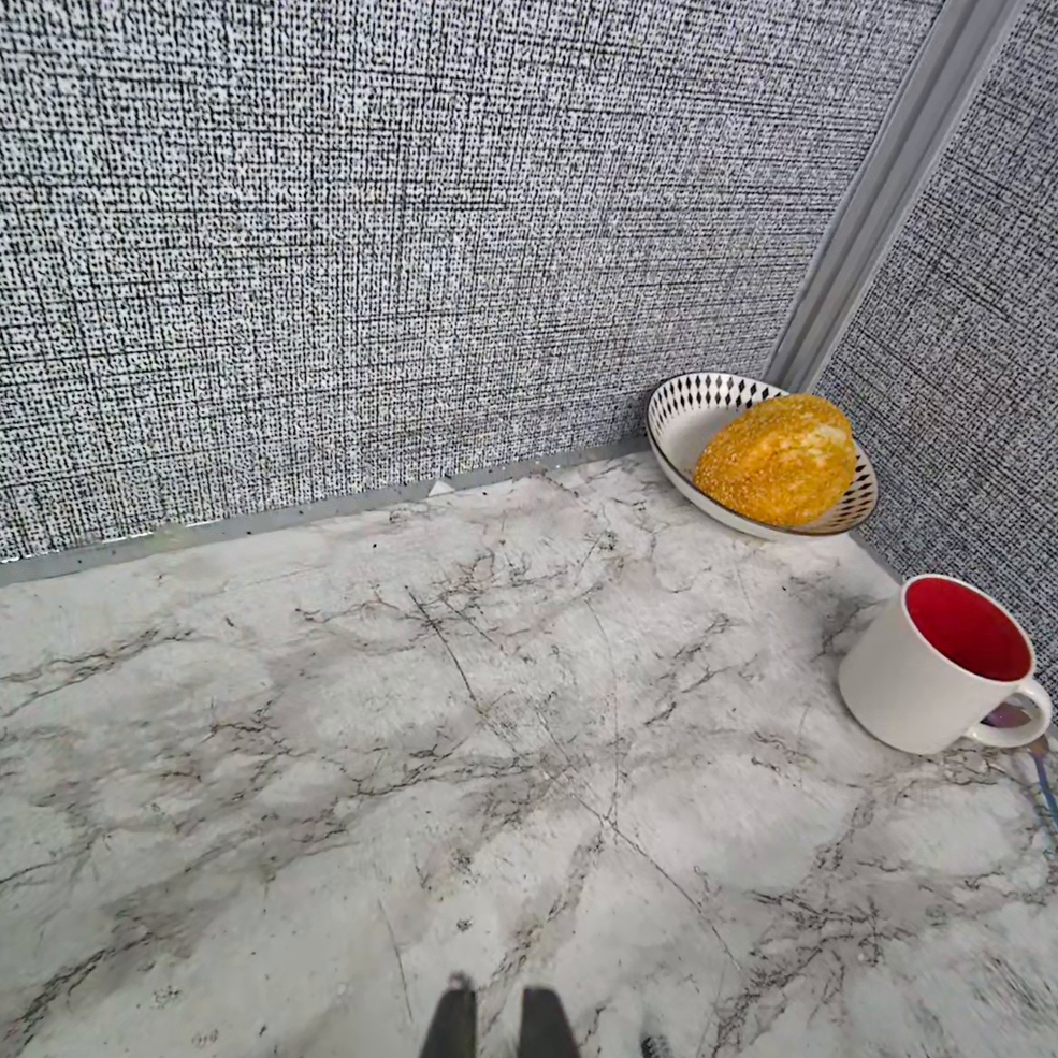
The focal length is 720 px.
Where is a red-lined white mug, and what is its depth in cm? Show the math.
Location: (916, 685)
Endpoints: (876, 619), (1026, 744)
Size in pixels = √((1026 - 876)² + (744 - 619)²) = 195 px
Physical size ≈ 12.4 cm
Distance = focal length × physical size / size in pixels = 720 × 12.4 / 195 = 45.8 cm
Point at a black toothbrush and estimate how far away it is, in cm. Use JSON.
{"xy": [658, 1056], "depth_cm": 32.1}
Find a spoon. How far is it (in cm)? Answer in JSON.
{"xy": [1010, 716], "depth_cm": 45.7}
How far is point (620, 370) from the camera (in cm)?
61.8
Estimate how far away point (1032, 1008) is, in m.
0.38
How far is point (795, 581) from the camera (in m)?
0.56
